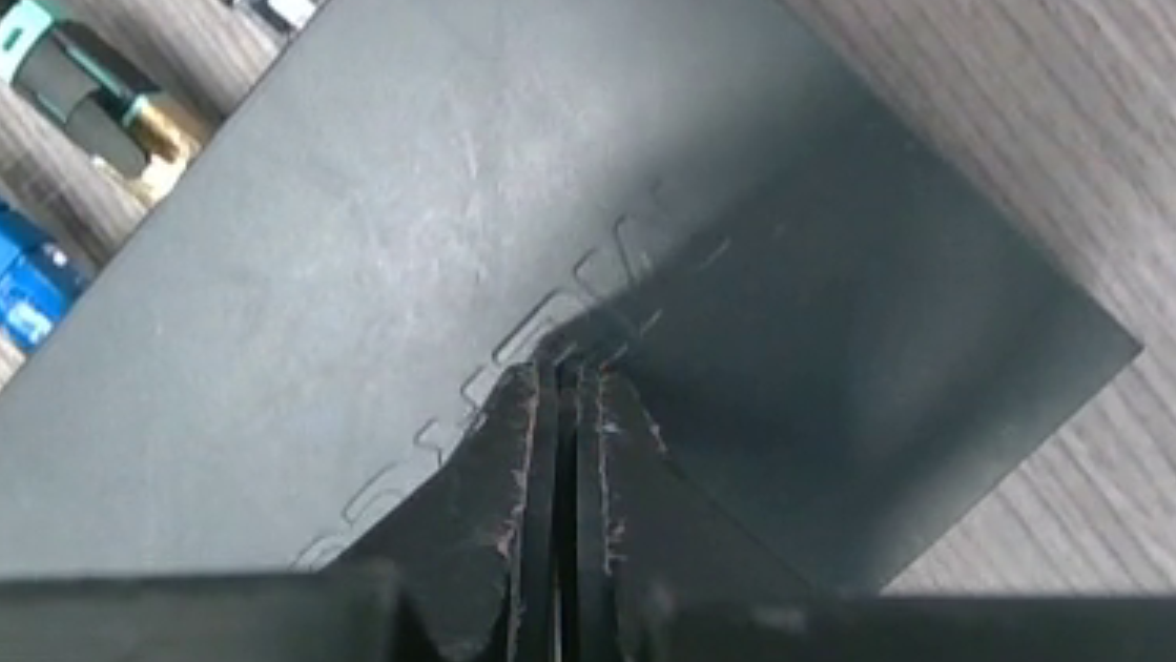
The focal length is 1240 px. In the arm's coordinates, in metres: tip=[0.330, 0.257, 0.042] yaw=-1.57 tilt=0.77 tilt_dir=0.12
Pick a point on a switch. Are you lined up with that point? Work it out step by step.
Switch: at (528, 165)
Spot straight below the gripper: (571, 405)
Offset right in the picture ≈ -0.006 m
Offset up in the picture ≈ 0.028 m
Picture right, in the arm's axes = (cos(yaw), sin(yaw)) = (cos(-1.57), sin(-1.57)) = (0.001, -1.000)
Picture up, in the arm's axes = (-sin(yaw), cos(yaw)) = (1.000, 0.001)
Move = offset right · picture right + offset up · picture up = -0.006 · (0.001, -1.000) + 0.028 · (1.000, 0.001) = (0.028, 0.006) m
Target = tip + move = (0.330, 0.257) + (0.028, 0.006) = (0.358, 0.263) m
Distance to move = √(0.028² + 0.006²) = 0.029 m
Lined up (within 0.02 m)? 0.029 ≥ 0.02, so no
